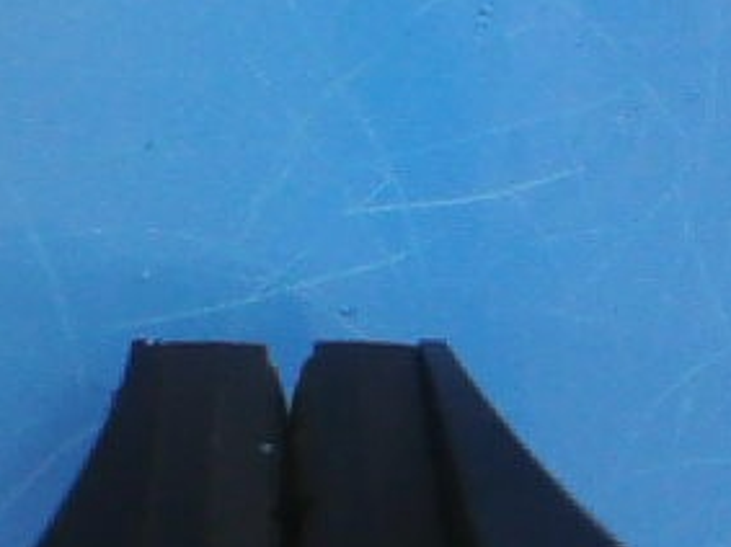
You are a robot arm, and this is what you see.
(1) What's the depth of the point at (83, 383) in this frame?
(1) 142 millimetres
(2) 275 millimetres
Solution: (1)
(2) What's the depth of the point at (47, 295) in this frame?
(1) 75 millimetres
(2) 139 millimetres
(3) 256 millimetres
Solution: (2)
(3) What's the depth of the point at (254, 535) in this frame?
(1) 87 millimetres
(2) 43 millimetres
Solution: (1)
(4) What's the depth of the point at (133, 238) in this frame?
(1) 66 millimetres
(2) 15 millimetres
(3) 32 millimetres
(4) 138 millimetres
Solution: (4)
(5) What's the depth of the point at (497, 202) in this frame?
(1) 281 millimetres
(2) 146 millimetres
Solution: (2)
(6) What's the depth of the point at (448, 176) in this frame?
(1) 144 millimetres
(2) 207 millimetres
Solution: (1)
